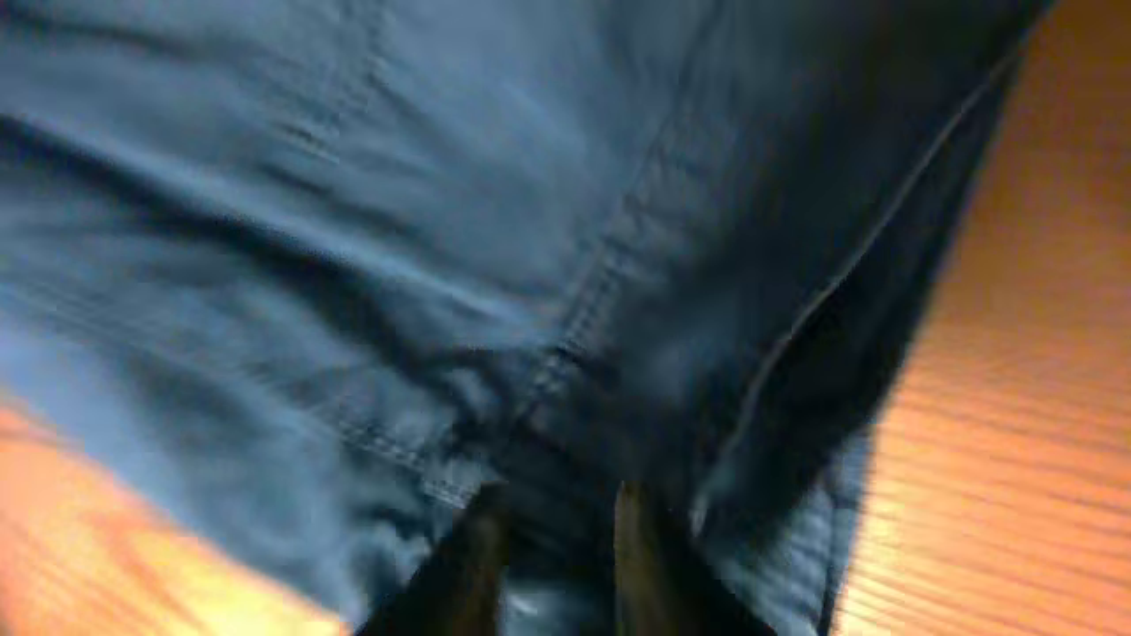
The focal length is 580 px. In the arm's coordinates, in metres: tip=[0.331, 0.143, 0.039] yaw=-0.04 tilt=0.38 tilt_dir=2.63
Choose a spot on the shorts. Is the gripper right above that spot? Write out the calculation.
Shorts: pixel (442, 211)
Where the gripper would land: (628, 411)
Gap right in the picture ≈ -0.049 m
Gap up in the picture ≈ 0.047 m
Picture right, in the arm's axes = (cos(yaw), sin(yaw)) = (cos(-0.04), sin(-0.04)) = (0.999, -0.040)
Picture up, in the arm's axes = (-sin(yaw), cos(yaw)) = (0.040, 0.999)
Move = gap right · picture right + gap up · picture up = -0.049 · (0.999, -0.040) + 0.047 · (0.040, 0.999) = (-0.047, 0.049) m
Target = tip + move = (0.331, 0.143) + (-0.047, 0.049) = (0.284, 0.192) m
Distance to move = √((-0.047)² + 0.049²) = 0.068 m
Lined up (within 0.02 m)? 0.068 ≥ 0.02, so no
